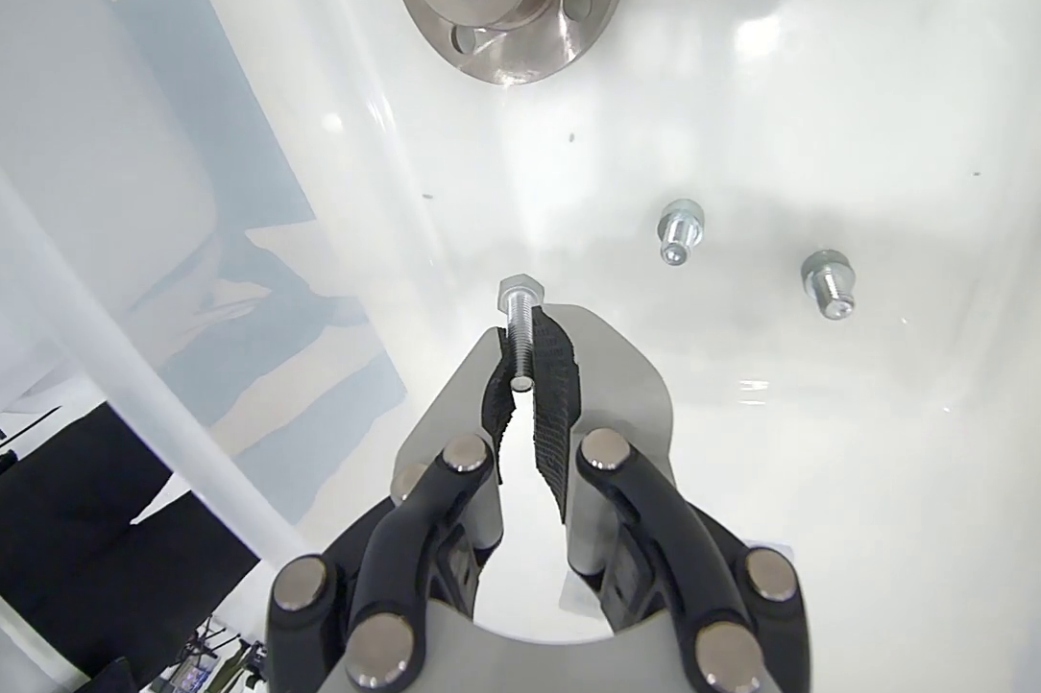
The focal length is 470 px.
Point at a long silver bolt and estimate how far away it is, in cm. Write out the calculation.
Location: (828, 276)
Edge pixels: (809, 296), (854, 273)
Span in pixels = sqrt((854 - 809)^2 + (296 - 273)^2) = 51 px
Physical span ≈ 1.4 cm
Depth = focal length * physical span / span in pixels = 470 * 1.4 / 51 = 12.9 cm
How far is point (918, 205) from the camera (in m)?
0.11
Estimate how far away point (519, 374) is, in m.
0.12
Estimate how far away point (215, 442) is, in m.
0.10
